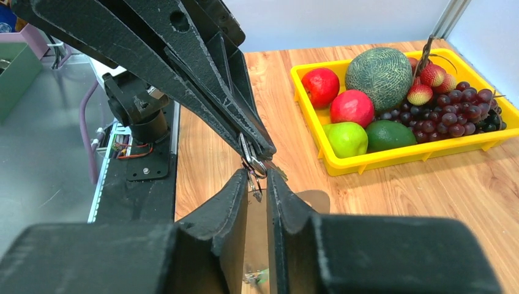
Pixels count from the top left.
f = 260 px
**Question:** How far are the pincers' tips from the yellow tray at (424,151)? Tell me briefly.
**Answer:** 0.382 meters, roughly.

